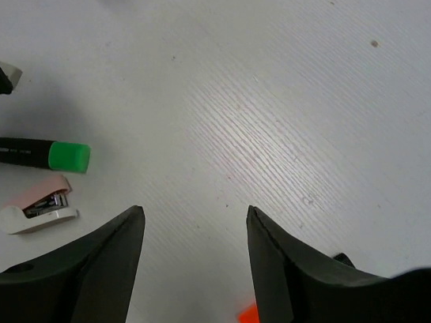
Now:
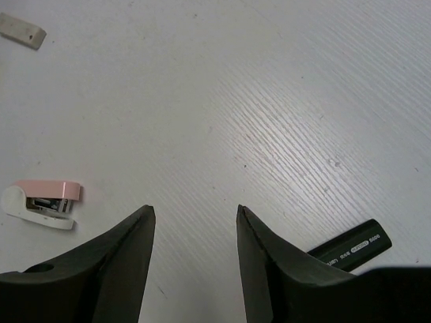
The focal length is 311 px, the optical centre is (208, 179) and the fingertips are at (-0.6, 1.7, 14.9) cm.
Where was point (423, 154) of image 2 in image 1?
[385, 192]
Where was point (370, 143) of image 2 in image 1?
[339, 183]
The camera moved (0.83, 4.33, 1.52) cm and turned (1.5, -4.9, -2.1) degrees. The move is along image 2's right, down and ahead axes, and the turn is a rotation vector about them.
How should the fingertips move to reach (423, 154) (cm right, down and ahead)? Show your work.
In image 1: (385, 192)
Lens distortion: small
With the camera's turn undone = (385, 192) rotated by (-1.5, 4.9, 2.1) degrees = (422, 208)
Parallax in y = 208 - 154 = 54 px
Pixels from centre = 208 - 179 = 29 px
Depth = (focal length * move down - pixels from centre * move ahead) / parallax = (311 * 4.33 - 29 * 1.52) / 54 = (1346.63 - 44.08) / 54 = 1302.55 / 54 = 24.1 cm
Right of the camera ≈ 17.0 cm
Down from the camera ≈ -2.0 cm
Offset = (right, down, depth) - fingertips = (17.0, -2.0, 24.1) - (-0.6, 1.7, 14.9) = (17.6, -3.7, 9.2) cm
Between the fingers? no
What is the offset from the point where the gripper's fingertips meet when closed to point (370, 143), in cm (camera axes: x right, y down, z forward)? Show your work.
In image 1: (339, 183)
Lens distortion: small
With the camera's turn undone = (339, 183) rotated by (-1.5, 4.9, 2.1) degrees = (371, 197)
Parallax in y = 197 - 143 = 54 px
Pixels from centre = 197 - 179 = 18 px
Depth = (focal length * move down - pixels from centre * move ahead) / parallax = (311 * 4.33 - 18 * 1.52) / 54 = (1346.63 - 27.36) / 54 = 1319.27 / 54 = 24.4 cm
Right of the camera ≈ 12.9 cm
Down from the camera ≈ -2.9 cm
Offset = (right, down, depth) - fingertips = (12.9, -2.9, 24.4) - (-0.6, 1.7, 14.9) = (13.5, -4.6, 9.5) cm
Between the fingers? no
